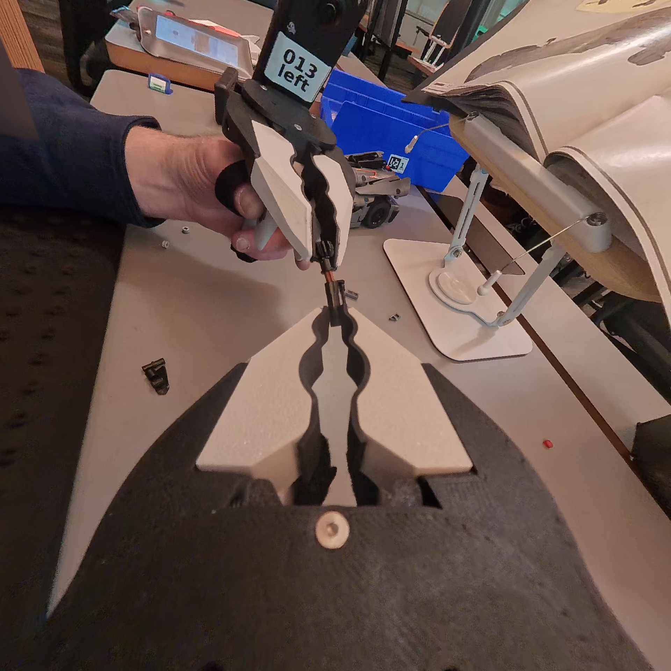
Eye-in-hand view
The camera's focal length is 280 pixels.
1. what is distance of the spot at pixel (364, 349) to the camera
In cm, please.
Approx. 10.1 cm.
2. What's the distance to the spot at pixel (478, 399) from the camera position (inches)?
Approx. 12.2 in.
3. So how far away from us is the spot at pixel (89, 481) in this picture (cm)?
Approx. 17.8 cm.
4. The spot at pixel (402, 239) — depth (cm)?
Approx. 46.7 cm.
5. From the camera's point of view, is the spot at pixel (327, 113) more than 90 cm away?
Nope.
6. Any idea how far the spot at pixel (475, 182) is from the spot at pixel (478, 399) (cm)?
Approx. 26.6 cm.
